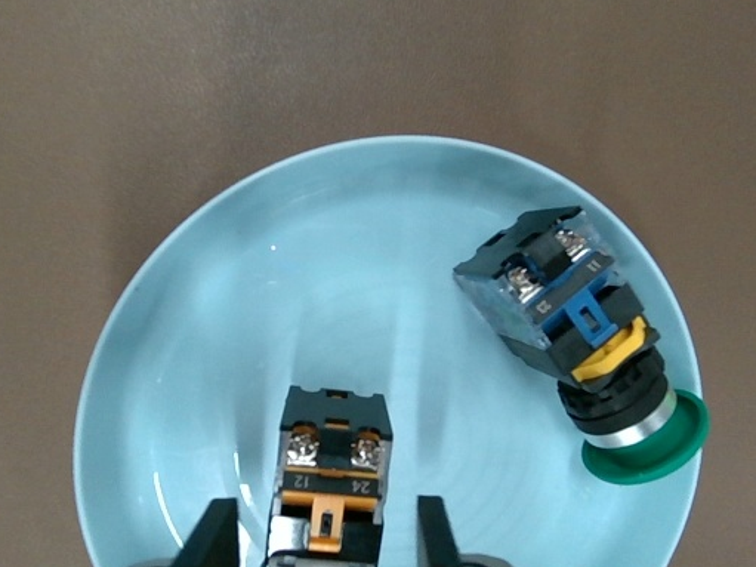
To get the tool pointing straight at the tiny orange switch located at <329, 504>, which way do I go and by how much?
Right: 0.1 in and up: 0.7 in
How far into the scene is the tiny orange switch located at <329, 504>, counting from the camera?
Approx. 5.5 in
